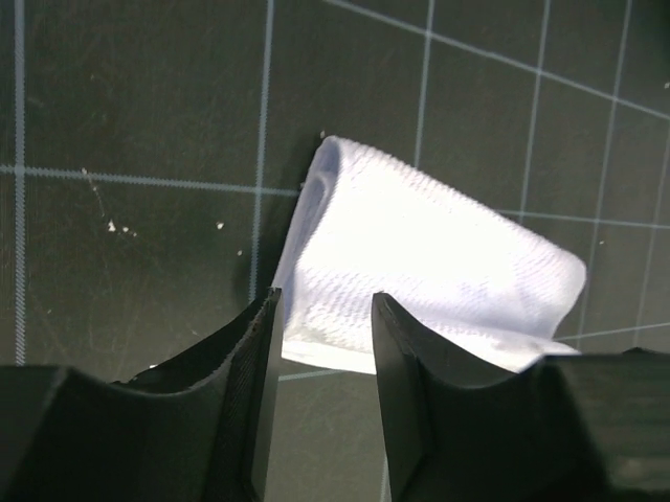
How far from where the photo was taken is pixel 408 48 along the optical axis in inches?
10.00

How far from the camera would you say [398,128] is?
0.846 feet

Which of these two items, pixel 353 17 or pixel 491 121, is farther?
pixel 491 121

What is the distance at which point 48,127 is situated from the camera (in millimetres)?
174

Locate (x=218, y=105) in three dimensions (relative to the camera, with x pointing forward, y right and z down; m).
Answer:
(0.206, -0.059, -0.075)

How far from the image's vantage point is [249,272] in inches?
8.84

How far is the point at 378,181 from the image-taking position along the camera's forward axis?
0.220 metres

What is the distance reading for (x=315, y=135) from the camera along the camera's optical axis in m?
0.233

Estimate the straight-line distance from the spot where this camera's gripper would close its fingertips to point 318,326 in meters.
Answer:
0.061

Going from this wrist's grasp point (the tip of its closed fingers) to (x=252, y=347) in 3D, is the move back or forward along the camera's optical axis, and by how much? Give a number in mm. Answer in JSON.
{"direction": "back", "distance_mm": 54}

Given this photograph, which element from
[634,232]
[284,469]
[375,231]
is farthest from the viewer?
[634,232]

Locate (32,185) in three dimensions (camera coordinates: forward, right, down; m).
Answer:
(0.174, -0.130, -0.029)

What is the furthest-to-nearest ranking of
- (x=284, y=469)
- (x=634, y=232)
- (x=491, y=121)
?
(x=634, y=232)
(x=491, y=121)
(x=284, y=469)

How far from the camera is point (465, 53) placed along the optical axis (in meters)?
0.276

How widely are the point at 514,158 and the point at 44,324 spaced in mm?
314

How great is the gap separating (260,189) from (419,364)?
16.2 cm

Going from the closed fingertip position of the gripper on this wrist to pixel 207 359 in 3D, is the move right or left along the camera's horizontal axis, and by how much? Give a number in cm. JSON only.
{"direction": "left", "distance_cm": 2.4}

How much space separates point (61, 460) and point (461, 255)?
259 millimetres

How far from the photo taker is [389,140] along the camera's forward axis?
10.08 inches

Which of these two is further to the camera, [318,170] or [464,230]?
[464,230]

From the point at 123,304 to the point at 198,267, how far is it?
3.9 cm

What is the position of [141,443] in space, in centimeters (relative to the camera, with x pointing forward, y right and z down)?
(4.7, -2.2, 2.2)

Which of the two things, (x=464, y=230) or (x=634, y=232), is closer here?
(x=464, y=230)

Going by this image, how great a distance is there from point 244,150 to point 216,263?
0.200 ft

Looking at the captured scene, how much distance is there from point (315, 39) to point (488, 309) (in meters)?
0.209

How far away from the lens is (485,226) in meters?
0.274

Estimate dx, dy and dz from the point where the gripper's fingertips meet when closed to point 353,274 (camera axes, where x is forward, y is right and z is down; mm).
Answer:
(75, 13, -7)
